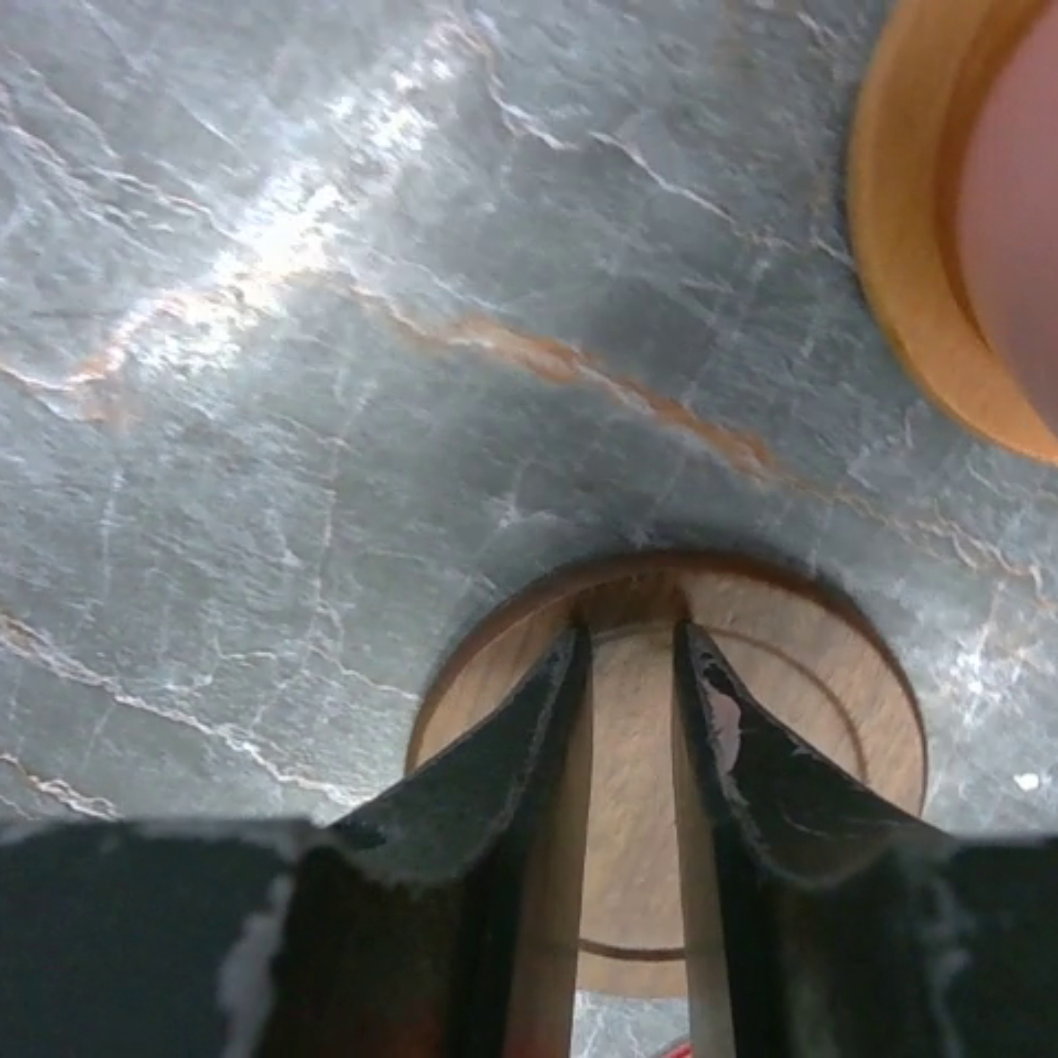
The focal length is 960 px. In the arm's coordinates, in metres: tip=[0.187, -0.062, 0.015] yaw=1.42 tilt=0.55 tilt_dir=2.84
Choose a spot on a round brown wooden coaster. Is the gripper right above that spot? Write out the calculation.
Round brown wooden coaster: pixel (796, 638)
Where the gripper would land: (624, 638)
Error right in the image: about 0.028 m
Error up in the image: about -0.001 m
Image right, in the arm's axes = (cos(yaw), sin(yaw)) = (cos(1.42), sin(1.42)) = (0.150, 0.989)
Image up, in the arm's axes = (-sin(yaw), cos(yaw)) = (-0.989, 0.150)
Move = error right * image right + error up * image up = 0.028 * (0.150, 0.989) + (-0.001) * (-0.989, 0.150) = (0.005, 0.028) m
Target = tip + move = (0.187, -0.062) + (0.005, 0.028) = (0.192, -0.034) m
Distance to move = sqrt(0.005^2 + 0.028^2) = 0.028 m
Lined up (within 0.02 m)? 0.028 >= 0.02, so no
